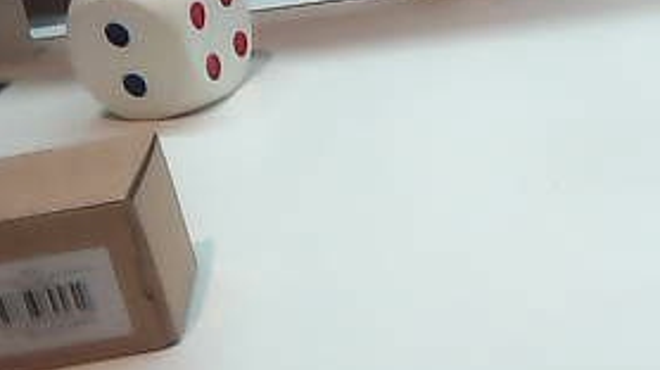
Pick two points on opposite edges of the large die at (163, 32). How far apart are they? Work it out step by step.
Physical size: about 10.7 cm
Edges: (70, 54), (248, 14)
Size in the image = sqrt((248 - 70)^2 + (54 - 14)^2) = 182 px
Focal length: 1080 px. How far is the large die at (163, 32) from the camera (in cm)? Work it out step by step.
Depth = focal length * physical size / size in the image = 1080 * 10.7 / 182 = 63.5 cm
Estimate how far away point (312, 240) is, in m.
0.488
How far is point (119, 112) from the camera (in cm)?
65.4
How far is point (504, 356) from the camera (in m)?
0.391
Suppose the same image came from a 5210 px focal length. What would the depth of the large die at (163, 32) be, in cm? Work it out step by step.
Depth = focal length * physical size / size in the image = 5210 * 10.7 / 182 = 306.3 cm
